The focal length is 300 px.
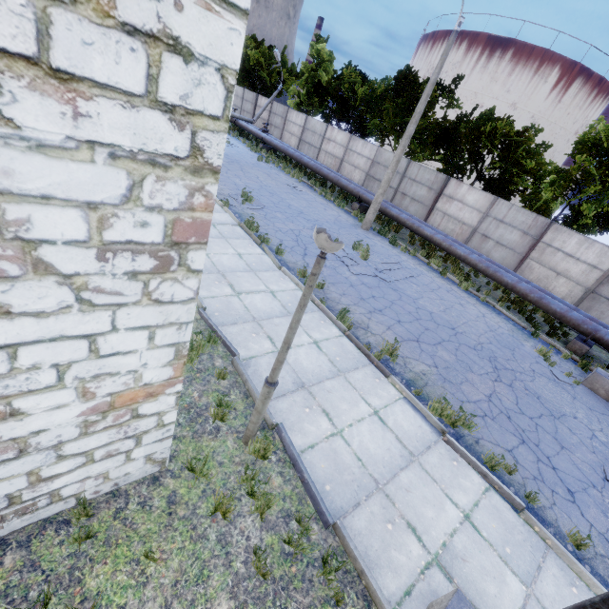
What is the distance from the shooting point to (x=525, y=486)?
555 centimetres

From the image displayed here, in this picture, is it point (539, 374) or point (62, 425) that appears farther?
point (539, 374)

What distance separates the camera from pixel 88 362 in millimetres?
2270

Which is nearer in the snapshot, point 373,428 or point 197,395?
point 197,395

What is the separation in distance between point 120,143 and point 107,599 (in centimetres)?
385

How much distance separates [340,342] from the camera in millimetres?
7289

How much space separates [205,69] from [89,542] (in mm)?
4244

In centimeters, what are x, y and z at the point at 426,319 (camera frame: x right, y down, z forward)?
(398, 48, 991)

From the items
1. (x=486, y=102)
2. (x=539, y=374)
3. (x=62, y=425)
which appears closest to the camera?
(x=62, y=425)

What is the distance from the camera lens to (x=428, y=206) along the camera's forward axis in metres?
18.5

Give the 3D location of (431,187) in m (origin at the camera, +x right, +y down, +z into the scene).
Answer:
(7.61, -6.98, 18.23)

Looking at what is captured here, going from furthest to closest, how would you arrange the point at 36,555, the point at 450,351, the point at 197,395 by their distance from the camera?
the point at 450,351
the point at 197,395
the point at 36,555

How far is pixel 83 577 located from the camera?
2.86 meters

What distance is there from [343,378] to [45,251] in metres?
5.43

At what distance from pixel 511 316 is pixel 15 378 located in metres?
14.8

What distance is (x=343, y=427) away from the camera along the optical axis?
17.3 feet

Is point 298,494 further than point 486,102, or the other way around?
point 486,102

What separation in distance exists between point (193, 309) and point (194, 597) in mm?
2879

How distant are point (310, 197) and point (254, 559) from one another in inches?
695

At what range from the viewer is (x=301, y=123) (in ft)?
86.7

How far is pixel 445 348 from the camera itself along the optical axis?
8734 millimetres

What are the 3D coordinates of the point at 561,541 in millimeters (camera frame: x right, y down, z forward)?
(4114, 3795, 4867)

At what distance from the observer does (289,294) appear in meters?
8.31
